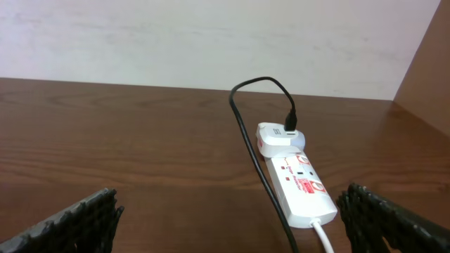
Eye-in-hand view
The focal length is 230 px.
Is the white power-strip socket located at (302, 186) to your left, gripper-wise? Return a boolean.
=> false
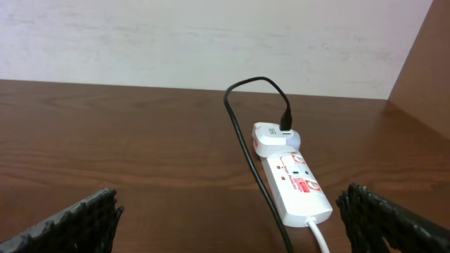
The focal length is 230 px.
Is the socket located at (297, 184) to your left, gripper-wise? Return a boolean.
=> false
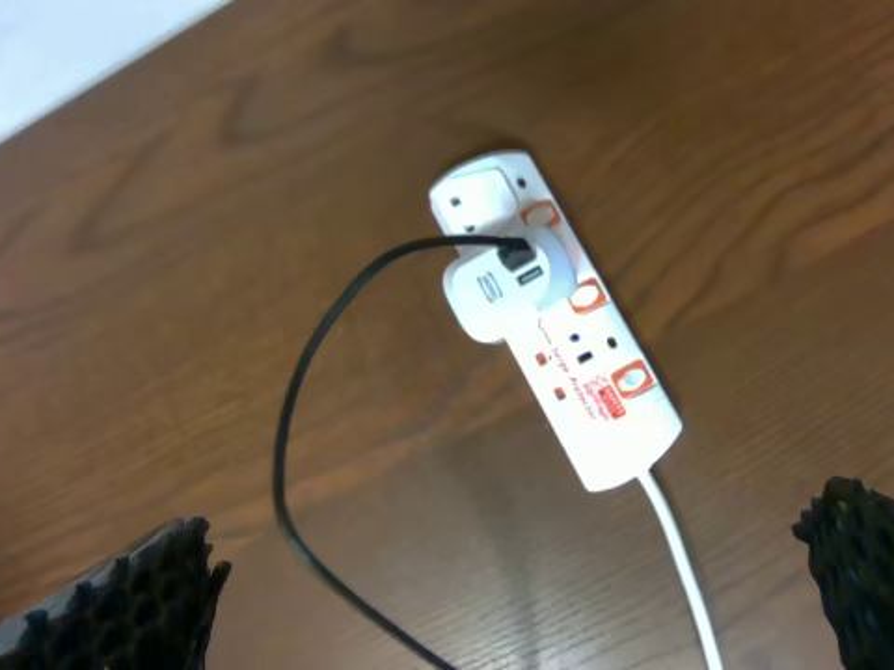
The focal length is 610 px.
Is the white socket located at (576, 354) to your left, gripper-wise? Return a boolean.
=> false
